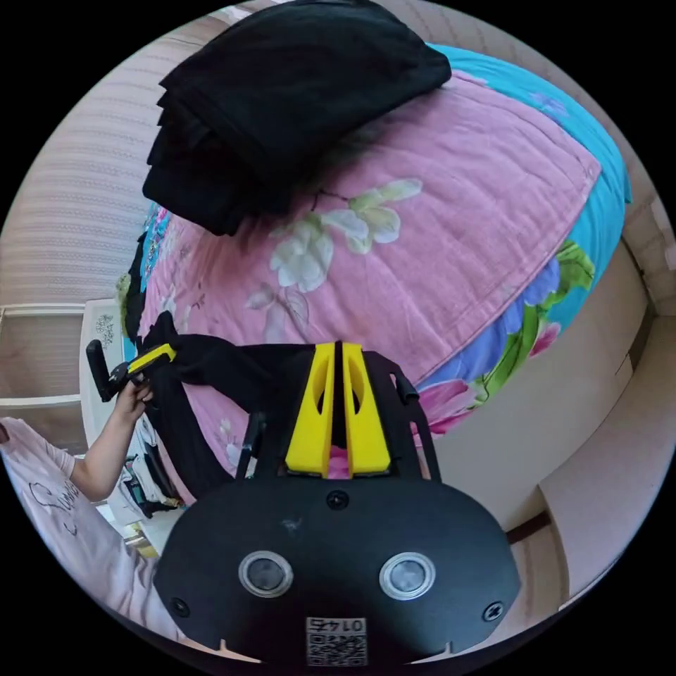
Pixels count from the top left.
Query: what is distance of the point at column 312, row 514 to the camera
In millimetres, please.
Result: Close to 40 millimeters.
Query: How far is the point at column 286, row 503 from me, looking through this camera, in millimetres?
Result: The point at column 286, row 503 sits about 42 millimeters away.
